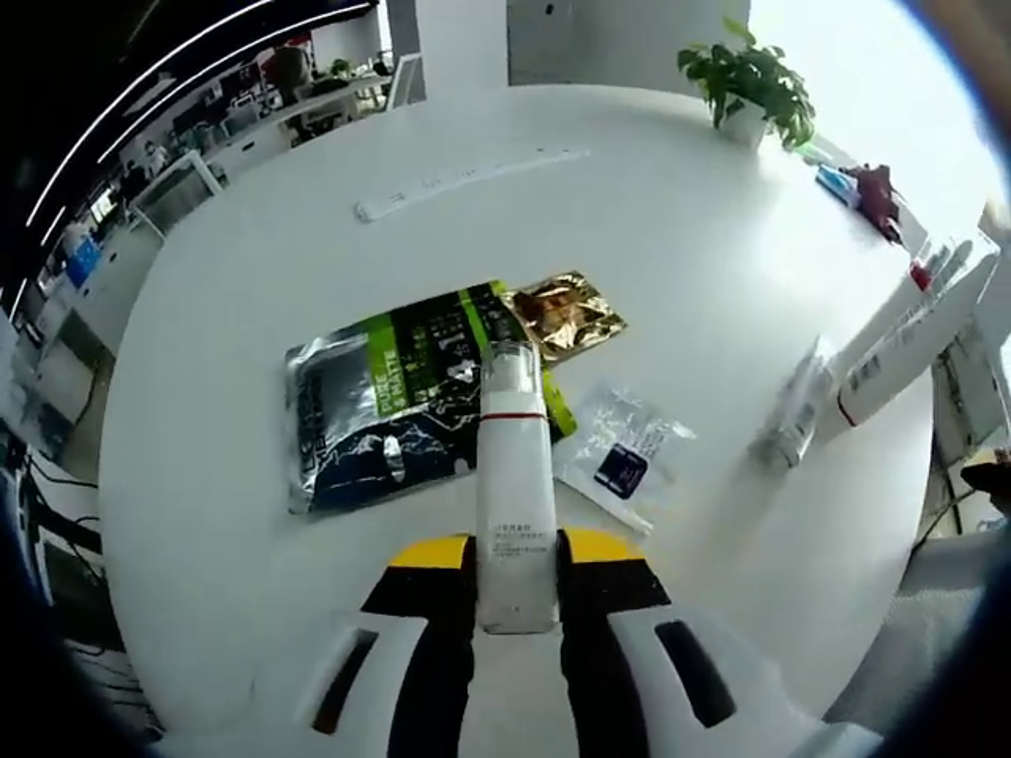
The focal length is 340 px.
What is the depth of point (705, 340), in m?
0.197
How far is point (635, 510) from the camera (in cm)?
14.5
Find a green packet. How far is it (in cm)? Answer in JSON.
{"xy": [384, 390], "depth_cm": 17.9}
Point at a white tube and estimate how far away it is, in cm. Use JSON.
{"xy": [517, 528], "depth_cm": 10.0}
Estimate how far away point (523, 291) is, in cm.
21.8
